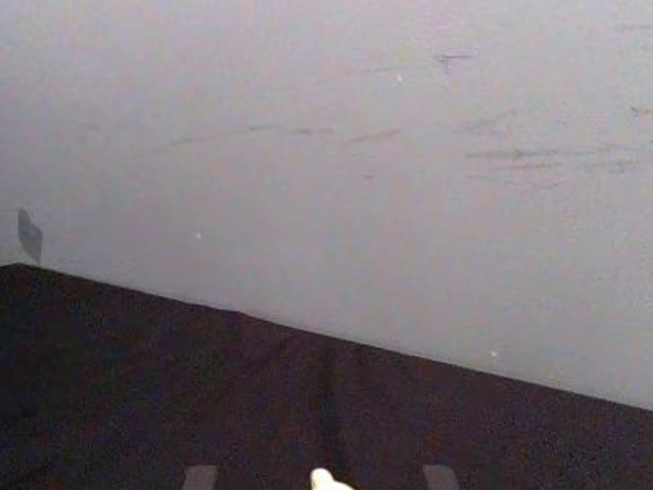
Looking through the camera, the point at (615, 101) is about 36.2cm away.
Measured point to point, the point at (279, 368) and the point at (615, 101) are 30.2cm apart.
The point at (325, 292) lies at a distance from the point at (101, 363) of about 21.5cm.
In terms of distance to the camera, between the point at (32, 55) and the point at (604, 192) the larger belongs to the point at (32, 55).
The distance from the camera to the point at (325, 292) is 55.1cm.
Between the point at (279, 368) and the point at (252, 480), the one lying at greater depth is the point at (279, 368).
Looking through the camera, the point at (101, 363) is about 57.5cm away.
